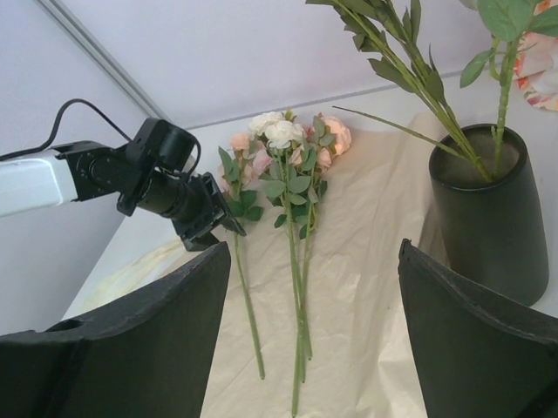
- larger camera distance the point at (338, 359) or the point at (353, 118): the point at (353, 118)
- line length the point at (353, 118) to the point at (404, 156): 26.5 cm
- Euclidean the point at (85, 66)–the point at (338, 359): 87.1 cm
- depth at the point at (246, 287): 59.7 cm
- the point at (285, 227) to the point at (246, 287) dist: 11.7 cm
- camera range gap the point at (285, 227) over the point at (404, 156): 14.5 cm
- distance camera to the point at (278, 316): 53.7 cm
